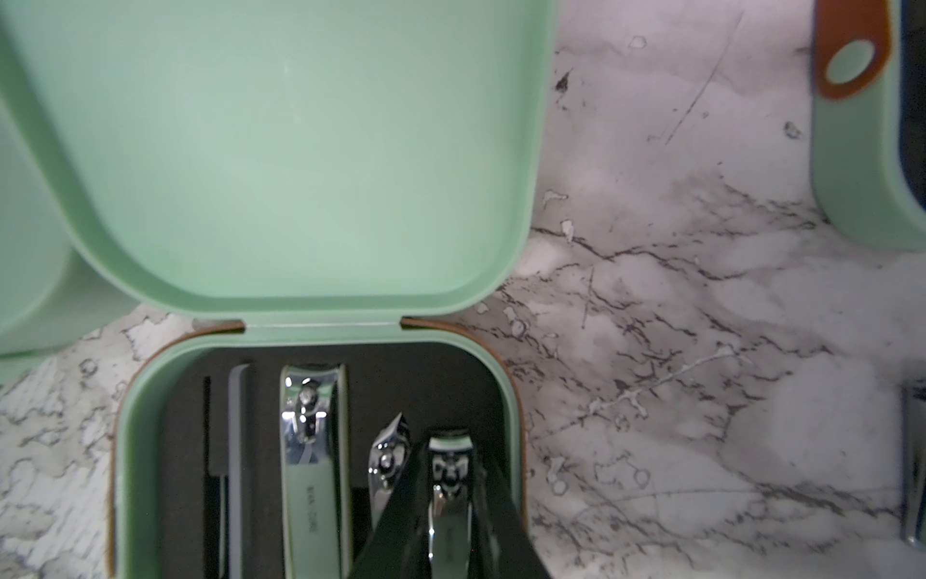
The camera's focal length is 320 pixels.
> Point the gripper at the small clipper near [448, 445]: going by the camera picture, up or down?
up
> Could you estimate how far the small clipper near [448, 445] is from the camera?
about 8.5 cm
